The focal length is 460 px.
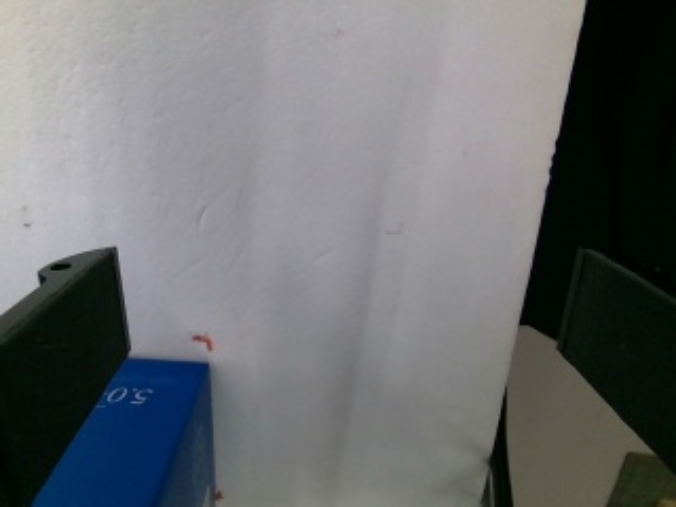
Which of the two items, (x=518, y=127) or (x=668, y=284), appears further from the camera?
(x=518, y=127)

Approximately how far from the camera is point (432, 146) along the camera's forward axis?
0.188 metres

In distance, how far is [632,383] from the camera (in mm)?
83

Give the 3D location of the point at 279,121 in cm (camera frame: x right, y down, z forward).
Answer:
(-2.3, -5.3, 18.2)

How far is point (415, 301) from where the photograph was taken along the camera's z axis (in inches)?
8.30

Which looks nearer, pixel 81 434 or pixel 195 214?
pixel 81 434

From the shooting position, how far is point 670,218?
0.271 meters

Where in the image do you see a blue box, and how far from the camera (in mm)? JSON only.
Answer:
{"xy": [140, 444], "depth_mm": 163}

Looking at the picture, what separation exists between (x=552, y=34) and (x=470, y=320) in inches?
4.73

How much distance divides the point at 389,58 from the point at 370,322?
113mm

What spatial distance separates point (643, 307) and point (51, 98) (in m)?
0.203

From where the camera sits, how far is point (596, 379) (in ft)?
0.301

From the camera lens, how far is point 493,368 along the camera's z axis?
0.736 ft

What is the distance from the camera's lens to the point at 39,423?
63mm

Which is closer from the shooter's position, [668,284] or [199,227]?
[668,284]

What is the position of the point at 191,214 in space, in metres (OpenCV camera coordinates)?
(-0.063, -0.017, 0.192)

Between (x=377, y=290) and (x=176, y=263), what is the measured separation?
90mm

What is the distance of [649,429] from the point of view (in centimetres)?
8.0
